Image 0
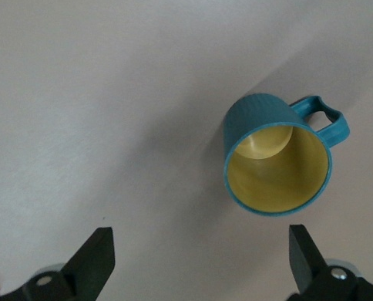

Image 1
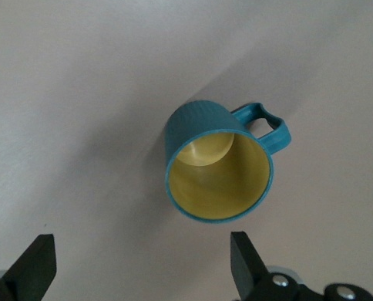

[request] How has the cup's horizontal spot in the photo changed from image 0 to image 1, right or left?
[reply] left
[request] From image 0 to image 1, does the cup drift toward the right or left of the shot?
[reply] left
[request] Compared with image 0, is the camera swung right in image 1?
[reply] yes
